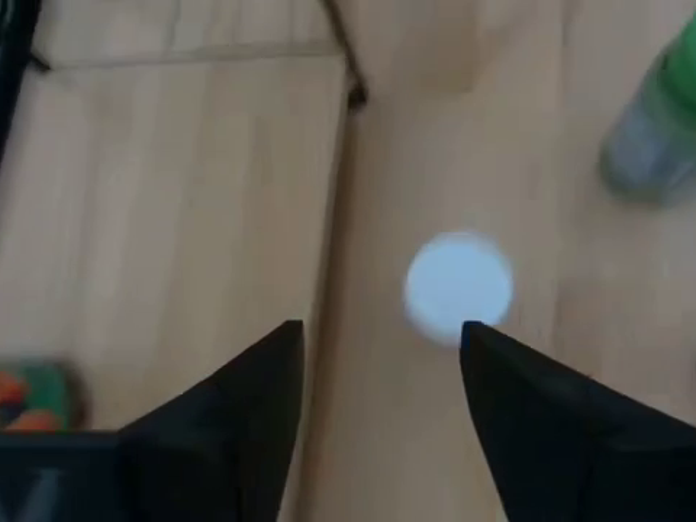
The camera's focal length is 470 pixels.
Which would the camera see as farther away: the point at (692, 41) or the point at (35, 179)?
point at (35, 179)
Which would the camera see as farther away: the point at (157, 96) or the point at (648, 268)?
point at (157, 96)
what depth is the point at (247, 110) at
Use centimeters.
25.3
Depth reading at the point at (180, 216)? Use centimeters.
24.8
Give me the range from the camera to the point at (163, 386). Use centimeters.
22.7
